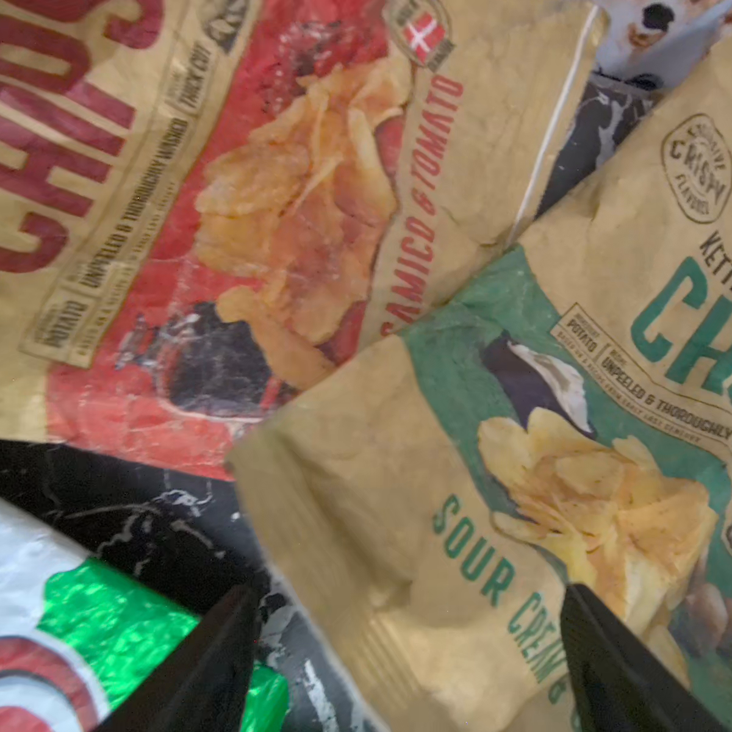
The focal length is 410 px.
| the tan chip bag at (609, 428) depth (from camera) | 6.2 inches |
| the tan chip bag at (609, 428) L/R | right |
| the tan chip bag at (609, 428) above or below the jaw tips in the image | above |
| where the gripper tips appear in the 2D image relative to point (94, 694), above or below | above |
